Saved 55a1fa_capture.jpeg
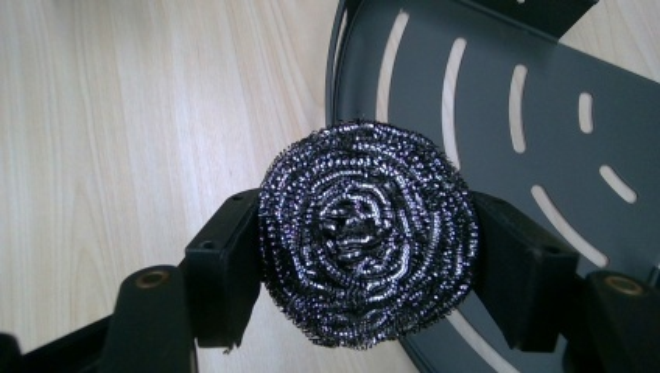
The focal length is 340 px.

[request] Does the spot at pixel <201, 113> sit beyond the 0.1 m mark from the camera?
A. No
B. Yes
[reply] B.
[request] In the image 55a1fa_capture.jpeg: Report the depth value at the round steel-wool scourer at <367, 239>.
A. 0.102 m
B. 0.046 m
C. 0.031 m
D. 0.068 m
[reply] D.
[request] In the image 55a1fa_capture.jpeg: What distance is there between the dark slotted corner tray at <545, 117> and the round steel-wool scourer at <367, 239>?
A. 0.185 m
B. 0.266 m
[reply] A.
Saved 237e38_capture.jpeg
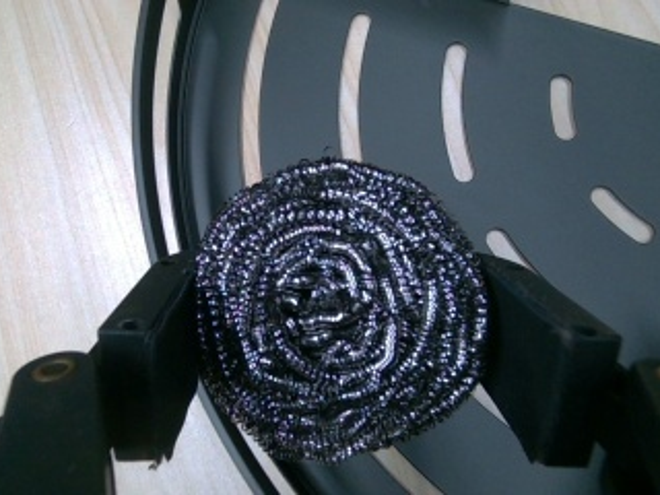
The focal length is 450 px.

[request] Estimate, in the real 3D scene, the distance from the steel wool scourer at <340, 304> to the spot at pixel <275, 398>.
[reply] 0.018 m
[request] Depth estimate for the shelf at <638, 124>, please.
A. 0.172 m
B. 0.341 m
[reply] A.
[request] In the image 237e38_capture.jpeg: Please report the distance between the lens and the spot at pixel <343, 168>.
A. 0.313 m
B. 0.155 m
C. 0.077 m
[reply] C.
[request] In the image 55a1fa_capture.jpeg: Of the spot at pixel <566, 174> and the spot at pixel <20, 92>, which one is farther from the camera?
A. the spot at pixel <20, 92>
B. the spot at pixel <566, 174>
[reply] A.
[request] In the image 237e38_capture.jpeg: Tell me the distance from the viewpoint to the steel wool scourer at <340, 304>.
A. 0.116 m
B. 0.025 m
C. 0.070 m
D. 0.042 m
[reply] C.
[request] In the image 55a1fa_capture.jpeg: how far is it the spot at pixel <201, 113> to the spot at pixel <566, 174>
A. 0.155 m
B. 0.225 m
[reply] B.
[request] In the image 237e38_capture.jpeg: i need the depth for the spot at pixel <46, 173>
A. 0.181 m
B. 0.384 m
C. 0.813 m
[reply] A.
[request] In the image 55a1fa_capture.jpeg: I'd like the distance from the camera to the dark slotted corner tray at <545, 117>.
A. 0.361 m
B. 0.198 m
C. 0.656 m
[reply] B.
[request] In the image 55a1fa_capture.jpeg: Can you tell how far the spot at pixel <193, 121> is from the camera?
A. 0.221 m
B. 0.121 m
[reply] A.
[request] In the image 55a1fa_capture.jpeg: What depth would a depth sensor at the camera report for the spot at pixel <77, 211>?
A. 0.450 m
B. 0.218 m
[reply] B.
